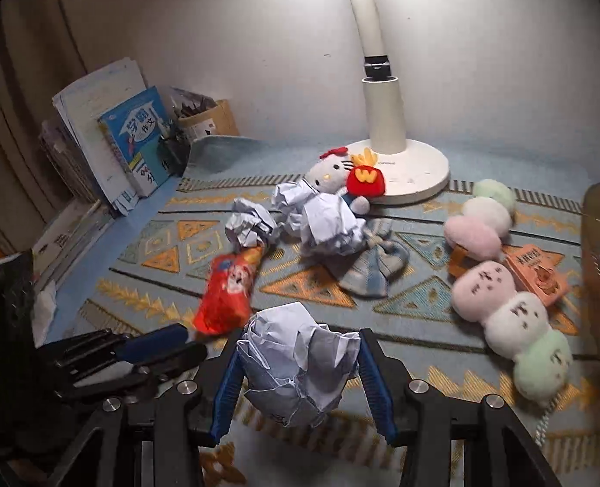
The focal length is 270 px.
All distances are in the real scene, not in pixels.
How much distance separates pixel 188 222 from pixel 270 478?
0.324m

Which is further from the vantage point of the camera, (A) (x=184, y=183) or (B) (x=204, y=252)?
(A) (x=184, y=183)

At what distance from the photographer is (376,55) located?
0.243 meters

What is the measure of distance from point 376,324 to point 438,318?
0.046 meters

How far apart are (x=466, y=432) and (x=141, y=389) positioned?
0.146 m

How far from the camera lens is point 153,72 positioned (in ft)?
1.368

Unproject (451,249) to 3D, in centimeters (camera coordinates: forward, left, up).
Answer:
(20.6, -13.1, -0.3)

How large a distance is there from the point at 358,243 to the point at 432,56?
0.942 ft

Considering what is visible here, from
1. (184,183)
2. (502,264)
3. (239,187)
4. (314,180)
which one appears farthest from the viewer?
(184,183)

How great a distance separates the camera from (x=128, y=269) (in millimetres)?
312

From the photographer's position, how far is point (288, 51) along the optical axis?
330 millimetres

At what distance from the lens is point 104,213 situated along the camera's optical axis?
43.6 centimetres

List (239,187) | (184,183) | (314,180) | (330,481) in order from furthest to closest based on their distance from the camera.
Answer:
(184,183) > (239,187) > (314,180) > (330,481)

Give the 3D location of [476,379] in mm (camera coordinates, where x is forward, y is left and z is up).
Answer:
(125, -113, -83)

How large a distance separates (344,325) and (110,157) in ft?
1.693

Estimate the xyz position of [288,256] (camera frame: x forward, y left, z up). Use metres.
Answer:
(0.250, 0.011, -0.013)

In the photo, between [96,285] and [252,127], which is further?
[252,127]

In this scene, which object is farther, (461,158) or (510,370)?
(461,158)

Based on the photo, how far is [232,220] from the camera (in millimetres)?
244

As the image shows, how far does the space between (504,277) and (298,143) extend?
1.244ft

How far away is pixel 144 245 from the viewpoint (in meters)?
0.345

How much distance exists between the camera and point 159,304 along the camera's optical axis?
0.809ft

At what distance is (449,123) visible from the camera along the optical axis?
31.1 centimetres
